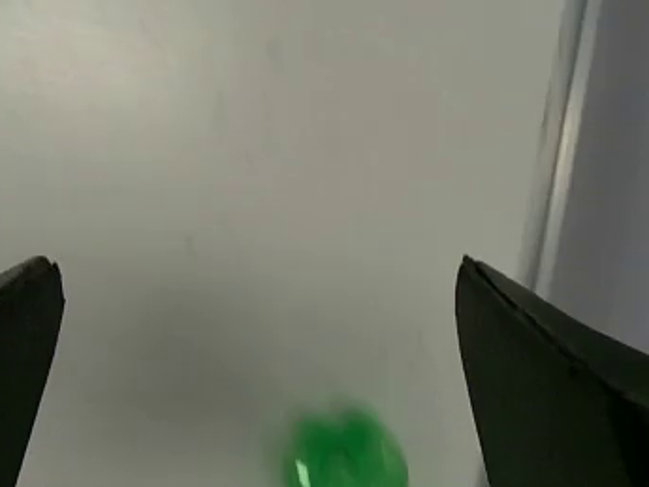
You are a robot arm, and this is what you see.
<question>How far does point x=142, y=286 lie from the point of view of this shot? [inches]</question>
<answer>15.0 in</answer>
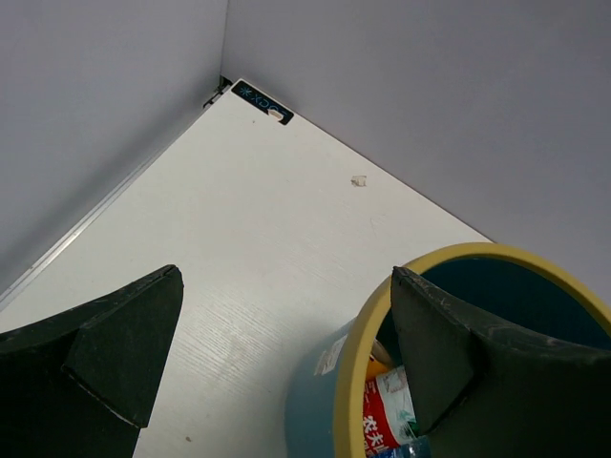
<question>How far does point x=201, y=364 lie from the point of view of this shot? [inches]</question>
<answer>17.5 in</answer>
